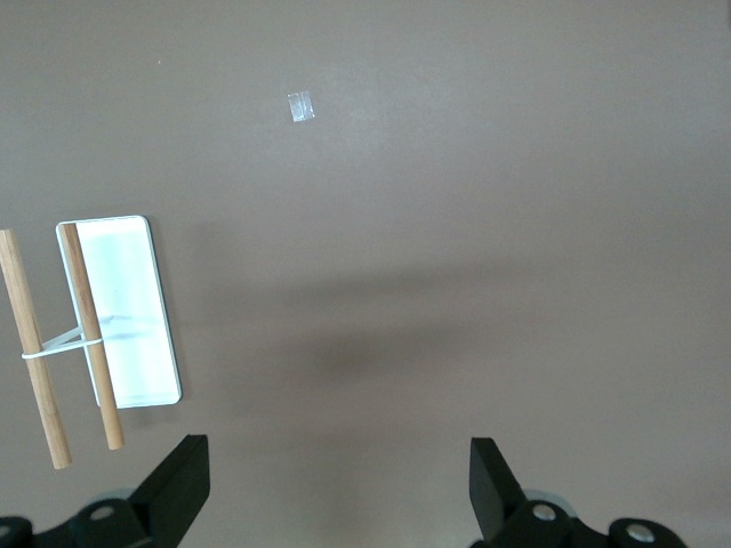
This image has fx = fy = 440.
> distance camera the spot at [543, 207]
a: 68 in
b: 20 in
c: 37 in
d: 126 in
b
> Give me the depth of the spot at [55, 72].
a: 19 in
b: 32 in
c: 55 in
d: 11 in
a
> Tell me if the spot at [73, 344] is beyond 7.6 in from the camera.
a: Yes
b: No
a
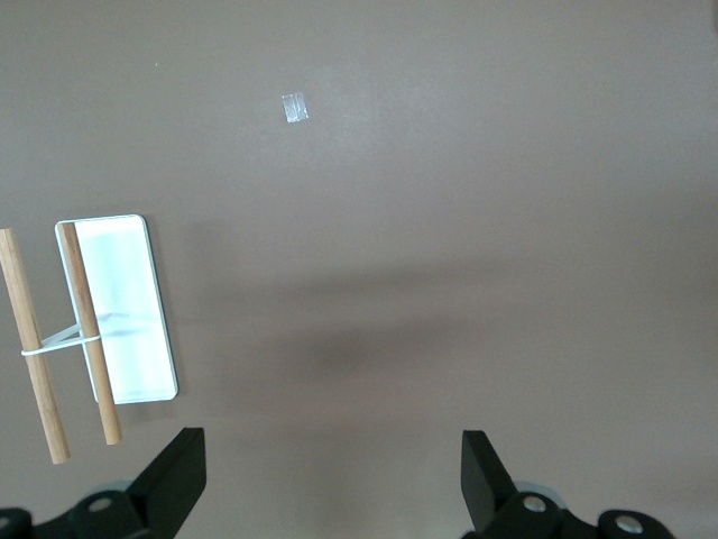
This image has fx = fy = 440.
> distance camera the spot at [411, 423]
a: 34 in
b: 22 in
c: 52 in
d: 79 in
b
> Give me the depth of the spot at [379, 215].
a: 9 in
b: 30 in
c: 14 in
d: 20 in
d
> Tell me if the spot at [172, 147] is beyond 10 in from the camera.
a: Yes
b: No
a
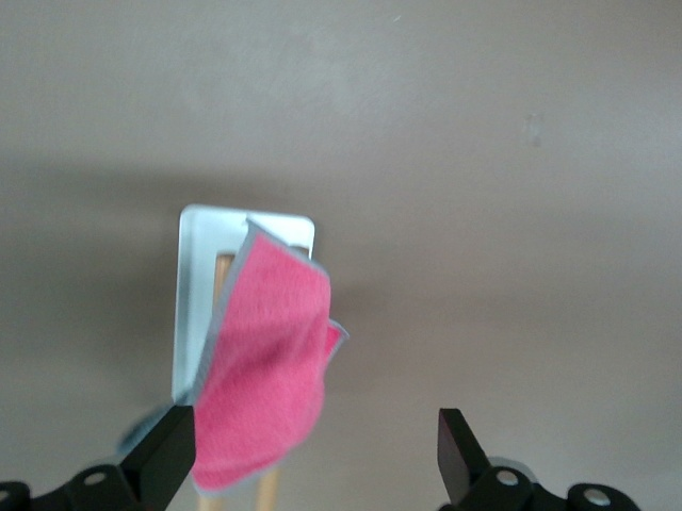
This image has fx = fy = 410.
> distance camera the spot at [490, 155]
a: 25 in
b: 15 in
b
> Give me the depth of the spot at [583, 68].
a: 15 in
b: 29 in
a
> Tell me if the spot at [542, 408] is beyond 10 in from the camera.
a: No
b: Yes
b
